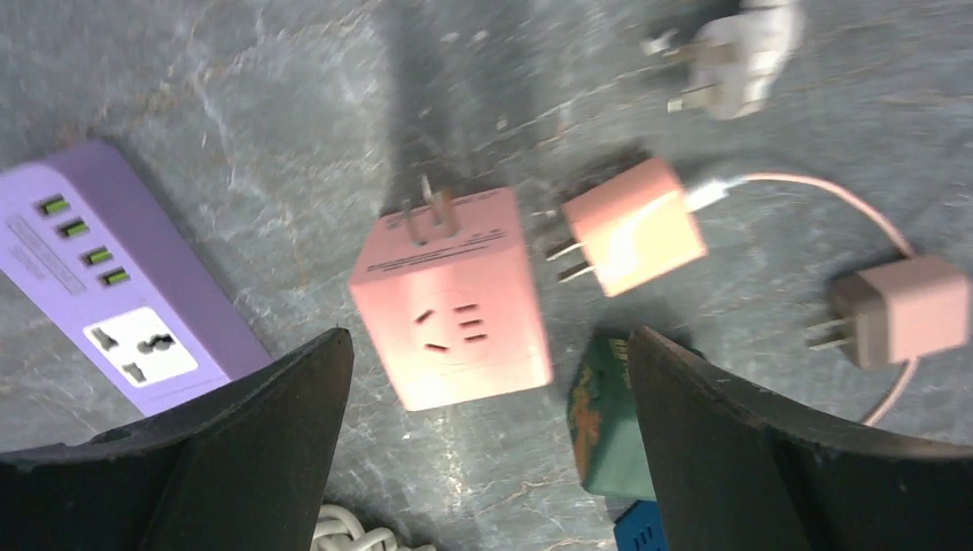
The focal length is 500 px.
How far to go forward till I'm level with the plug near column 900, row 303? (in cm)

4.2 cm forward.

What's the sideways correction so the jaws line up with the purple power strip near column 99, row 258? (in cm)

Looks like 14.9 cm left.

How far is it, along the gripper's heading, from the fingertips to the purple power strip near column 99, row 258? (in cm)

Roughly 4.5 cm.

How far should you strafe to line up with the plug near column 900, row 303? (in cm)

17.4 cm right, more or less.

